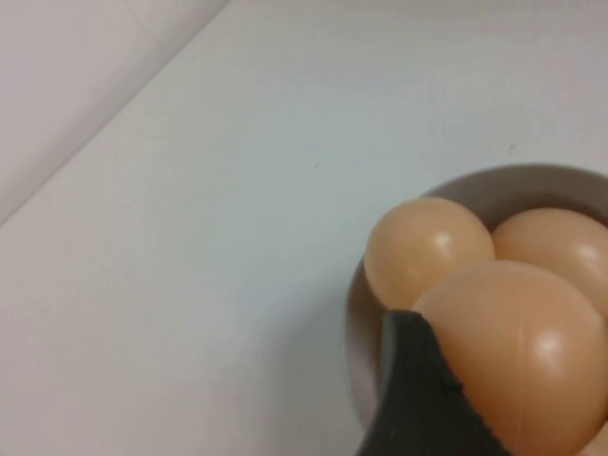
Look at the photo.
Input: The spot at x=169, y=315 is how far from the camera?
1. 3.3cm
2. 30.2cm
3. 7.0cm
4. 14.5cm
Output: 2. 30.2cm
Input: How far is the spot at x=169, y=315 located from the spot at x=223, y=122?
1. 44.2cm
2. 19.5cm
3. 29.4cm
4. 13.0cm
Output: 4. 13.0cm
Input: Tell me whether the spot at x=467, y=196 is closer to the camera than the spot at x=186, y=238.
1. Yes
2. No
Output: 1. Yes
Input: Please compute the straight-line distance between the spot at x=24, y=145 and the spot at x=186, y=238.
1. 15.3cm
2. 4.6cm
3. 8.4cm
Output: 1. 15.3cm
